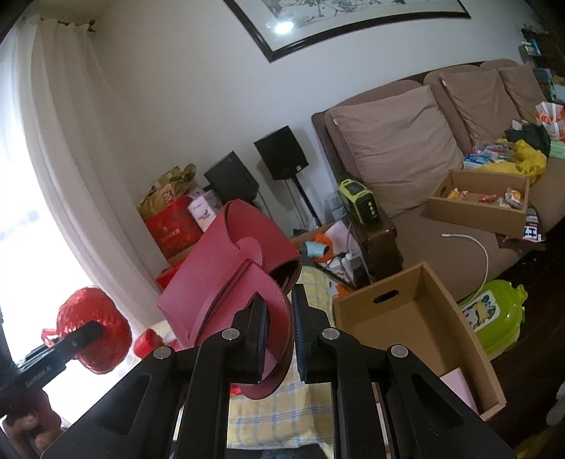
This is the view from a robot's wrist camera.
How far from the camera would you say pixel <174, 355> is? Approximately 6.3 centimetres.
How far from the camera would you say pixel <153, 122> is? Approximately 101.0 centimetres.
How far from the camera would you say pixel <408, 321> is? Approximately 44.1 centimetres.
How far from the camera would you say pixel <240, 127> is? Approximately 108.1 centimetres.
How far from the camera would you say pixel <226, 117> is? Approximately 105.4 centimetres.
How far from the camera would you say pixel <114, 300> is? Approximately 57.2 centimetres.
